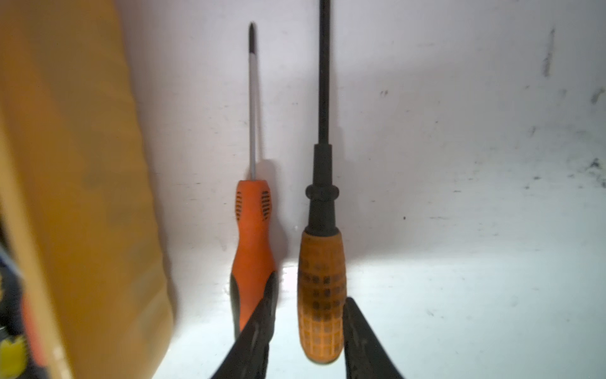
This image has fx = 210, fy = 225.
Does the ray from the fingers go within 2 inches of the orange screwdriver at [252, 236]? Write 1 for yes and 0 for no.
1
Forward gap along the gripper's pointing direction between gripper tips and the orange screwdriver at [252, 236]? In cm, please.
2.3 centimetres.
